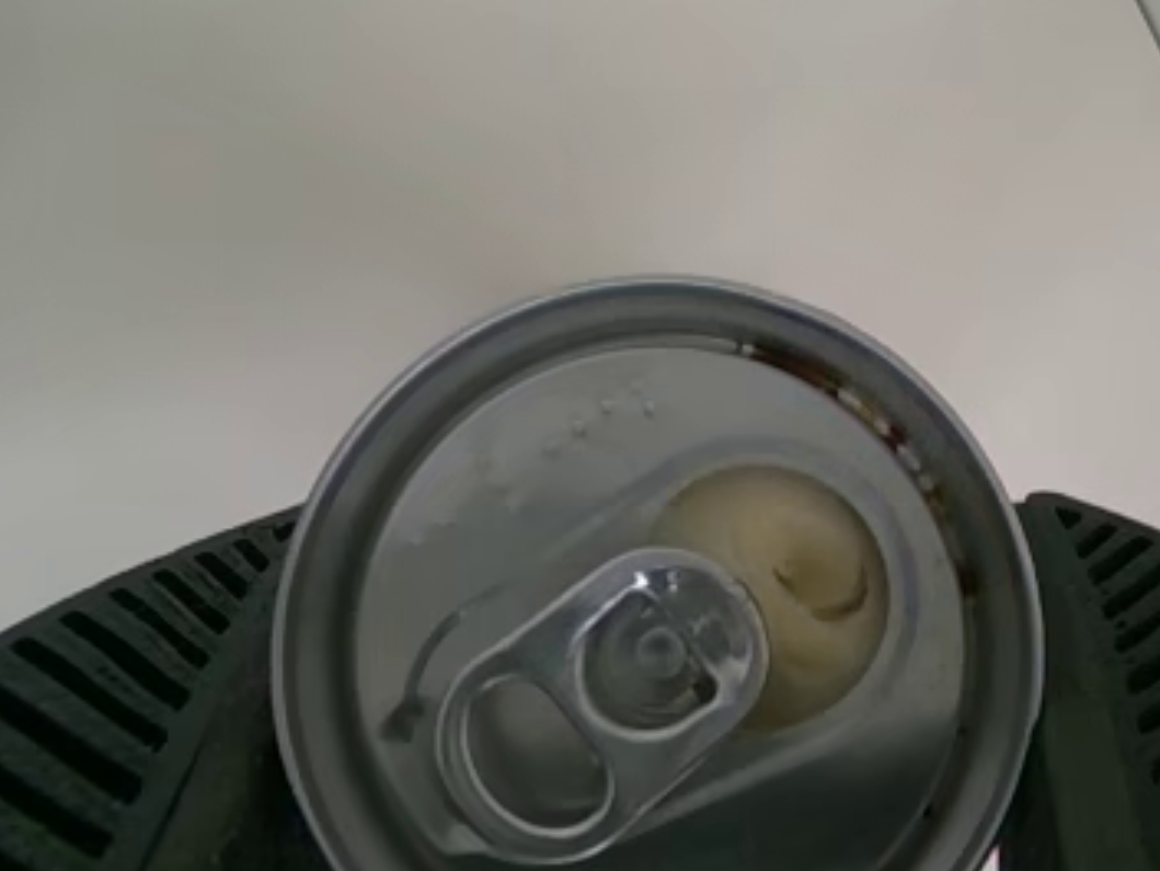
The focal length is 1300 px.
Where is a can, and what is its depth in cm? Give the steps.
Location: (658, 616)
Edge pixels: (274, 662), (1040, 662)
Size in pixels = 1040 - 274 = 766 px
Real size ≈ 5.4 cm
Depth = focal length × real size / size in pixels = 1300 × 5.4 / 766 = 9.2 cm
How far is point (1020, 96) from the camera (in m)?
0.28
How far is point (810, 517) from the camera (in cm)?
9.4
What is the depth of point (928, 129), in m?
0.28
